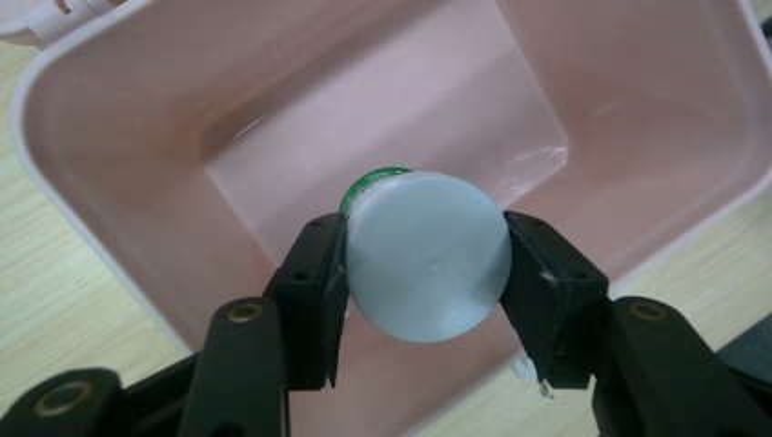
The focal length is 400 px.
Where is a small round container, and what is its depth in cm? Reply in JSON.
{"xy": [426, 237], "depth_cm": 9.3}
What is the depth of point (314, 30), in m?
0.23
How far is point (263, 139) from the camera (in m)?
0.23
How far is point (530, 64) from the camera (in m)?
0.25
